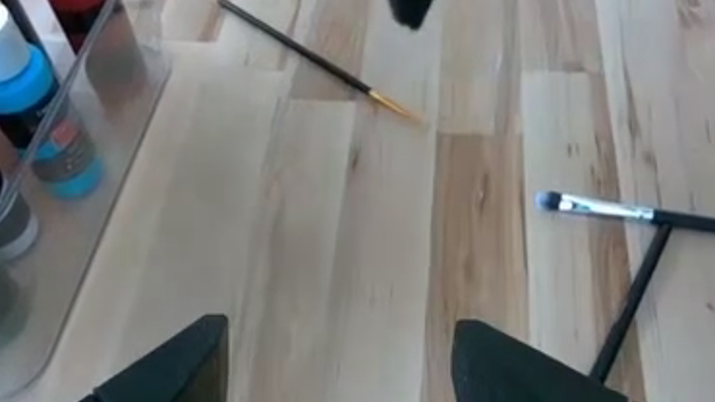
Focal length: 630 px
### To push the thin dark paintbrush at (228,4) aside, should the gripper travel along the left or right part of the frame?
left

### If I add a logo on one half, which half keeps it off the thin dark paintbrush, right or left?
right

